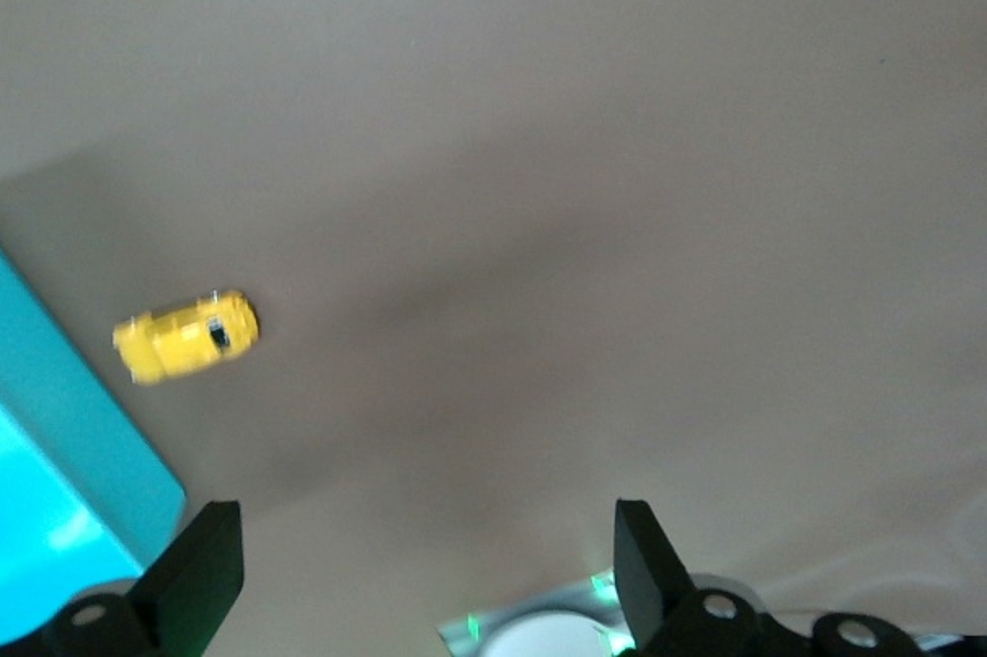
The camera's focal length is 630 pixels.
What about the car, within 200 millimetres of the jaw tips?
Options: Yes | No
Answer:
No
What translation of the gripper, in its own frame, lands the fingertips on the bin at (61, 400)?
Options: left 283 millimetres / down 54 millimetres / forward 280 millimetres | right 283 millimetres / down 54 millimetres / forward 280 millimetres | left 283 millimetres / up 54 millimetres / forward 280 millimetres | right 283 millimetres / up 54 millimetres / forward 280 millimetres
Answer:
left 283 millimetres / down 54 millimetres / forward 280 millimetres
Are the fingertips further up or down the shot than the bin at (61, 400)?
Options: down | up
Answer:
down
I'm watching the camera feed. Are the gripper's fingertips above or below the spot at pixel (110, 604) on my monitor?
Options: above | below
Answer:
above
